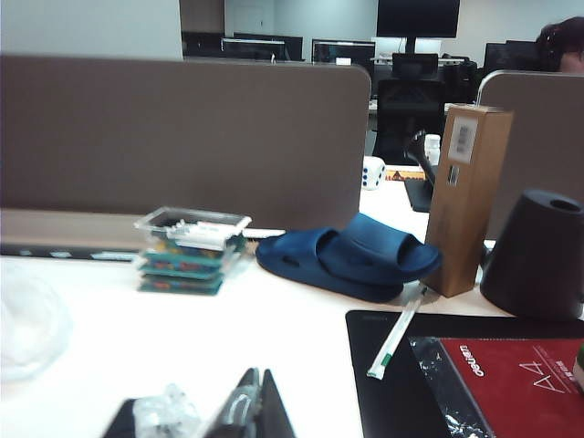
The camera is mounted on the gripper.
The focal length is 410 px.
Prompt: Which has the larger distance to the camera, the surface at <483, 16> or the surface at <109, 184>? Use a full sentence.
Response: In terms of distance to the camera, between the surface at <483, 16> and the surface at <109, 184> the larger belongs to the surface at <483, 16>.

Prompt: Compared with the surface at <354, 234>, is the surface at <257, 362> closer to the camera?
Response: yes

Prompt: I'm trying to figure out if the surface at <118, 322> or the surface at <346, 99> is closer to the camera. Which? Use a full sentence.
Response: Between the surface at <118, 322> and the surface at <346, 99>, the one more in the foreground is the surface at <118, 322>.

